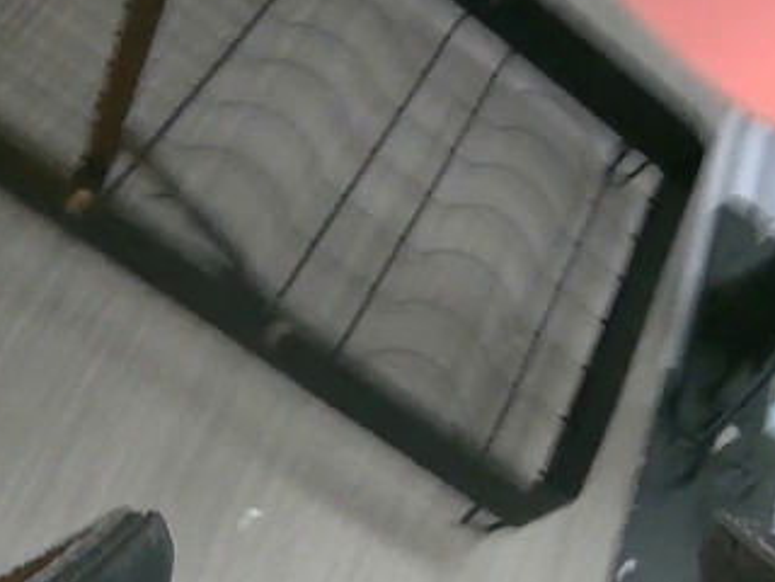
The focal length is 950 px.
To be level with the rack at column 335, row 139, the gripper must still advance 35.6 cm.
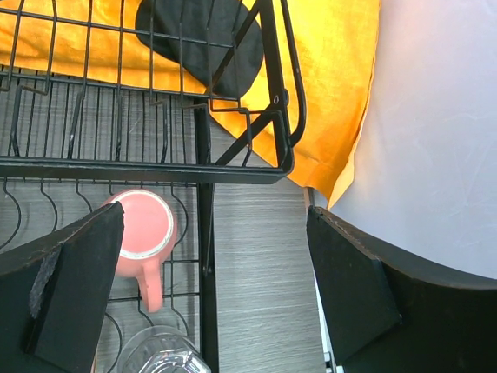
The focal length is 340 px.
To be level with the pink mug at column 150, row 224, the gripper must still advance 6.4 cm.
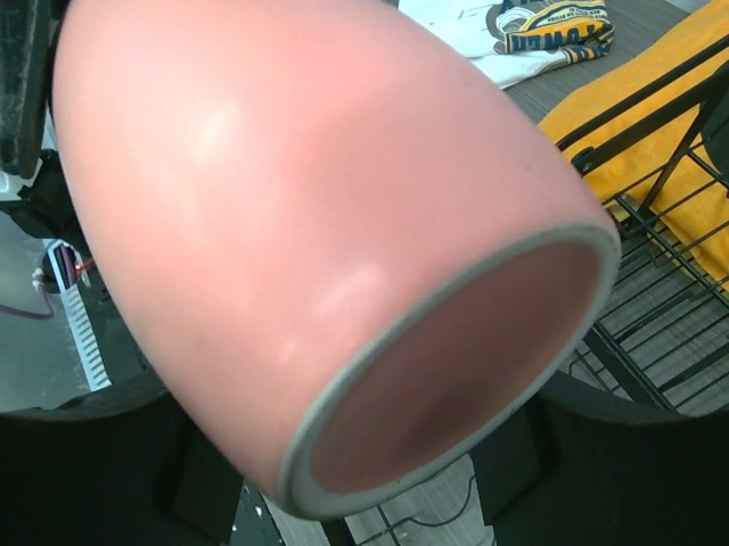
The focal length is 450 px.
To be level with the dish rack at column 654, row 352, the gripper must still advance 11.0 cm.
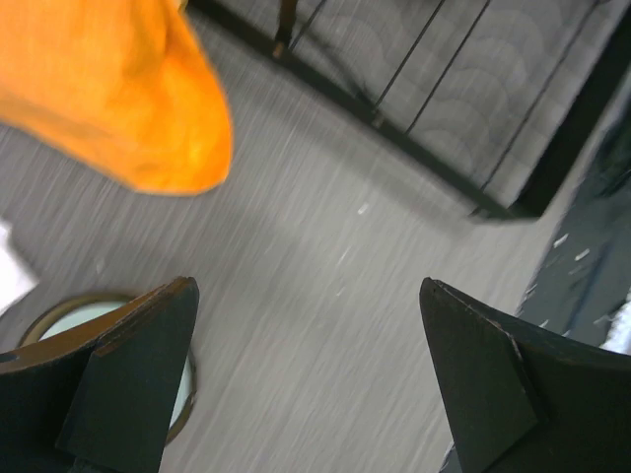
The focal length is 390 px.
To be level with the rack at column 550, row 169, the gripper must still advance 18.2 cm.
